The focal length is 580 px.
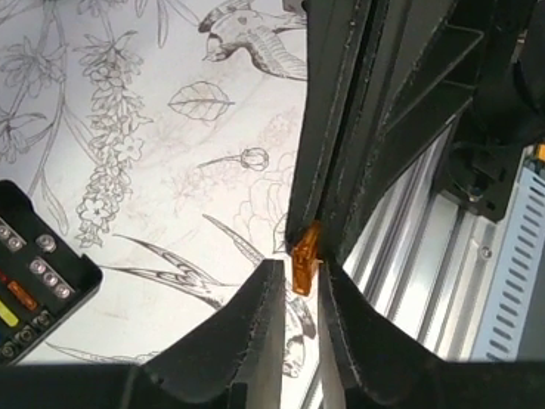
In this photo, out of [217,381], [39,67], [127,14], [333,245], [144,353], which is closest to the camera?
[217,381]

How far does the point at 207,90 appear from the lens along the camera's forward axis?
0.45m

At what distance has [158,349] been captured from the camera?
14.92 inches

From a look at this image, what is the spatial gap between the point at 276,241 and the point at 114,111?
0.490ft

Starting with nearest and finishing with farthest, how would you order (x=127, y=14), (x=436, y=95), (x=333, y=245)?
(x=333, y=245) < (x=436, y=95) < (x=127, y=14)

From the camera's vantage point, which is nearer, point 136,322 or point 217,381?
point 217,381

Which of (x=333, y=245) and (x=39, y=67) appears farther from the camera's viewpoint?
(x=39, y=67)

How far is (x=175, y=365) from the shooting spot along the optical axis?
0.08 metres

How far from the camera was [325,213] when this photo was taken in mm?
143

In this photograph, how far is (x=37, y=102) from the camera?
1.330 ft

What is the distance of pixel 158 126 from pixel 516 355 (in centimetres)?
33.1

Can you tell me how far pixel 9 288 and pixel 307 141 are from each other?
258mm

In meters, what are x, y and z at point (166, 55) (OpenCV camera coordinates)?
(-0.081, -0.114, 0.447)

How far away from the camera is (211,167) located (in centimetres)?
42.9

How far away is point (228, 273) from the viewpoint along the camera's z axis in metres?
0.41

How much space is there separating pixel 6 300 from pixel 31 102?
142 mm

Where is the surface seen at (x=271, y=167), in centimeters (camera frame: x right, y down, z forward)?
(-0.1, -2.8, 44.4)

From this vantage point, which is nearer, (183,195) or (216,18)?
(183,195)

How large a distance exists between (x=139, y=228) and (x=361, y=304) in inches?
12.22

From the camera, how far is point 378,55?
0.431ft

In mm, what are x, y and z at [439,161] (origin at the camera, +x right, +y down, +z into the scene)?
(143, -37, 488)

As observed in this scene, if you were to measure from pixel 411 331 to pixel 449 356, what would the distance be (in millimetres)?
35

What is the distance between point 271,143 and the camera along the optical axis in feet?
1.48
